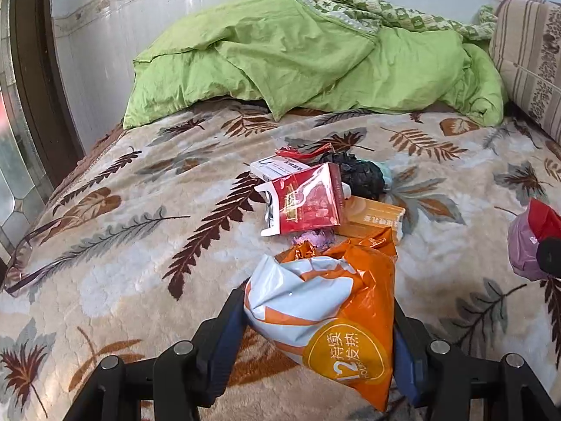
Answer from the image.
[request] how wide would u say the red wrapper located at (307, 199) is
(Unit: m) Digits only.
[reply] 0.053
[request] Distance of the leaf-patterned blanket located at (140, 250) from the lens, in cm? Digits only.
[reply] 25.4
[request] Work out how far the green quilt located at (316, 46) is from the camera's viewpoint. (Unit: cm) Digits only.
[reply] 52.2
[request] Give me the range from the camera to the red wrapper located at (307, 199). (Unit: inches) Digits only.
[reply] 9.4
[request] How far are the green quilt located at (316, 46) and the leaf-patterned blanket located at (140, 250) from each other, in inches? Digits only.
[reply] 21.9
